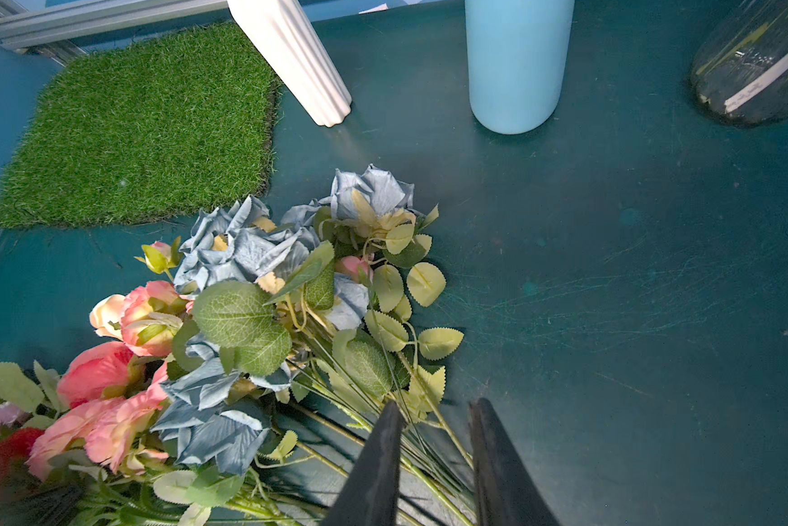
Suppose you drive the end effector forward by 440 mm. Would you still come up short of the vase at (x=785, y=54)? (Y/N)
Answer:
N
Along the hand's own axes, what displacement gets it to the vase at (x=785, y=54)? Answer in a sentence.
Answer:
Shift 263 mm to the right, 108 mm up and 200 mm forward.
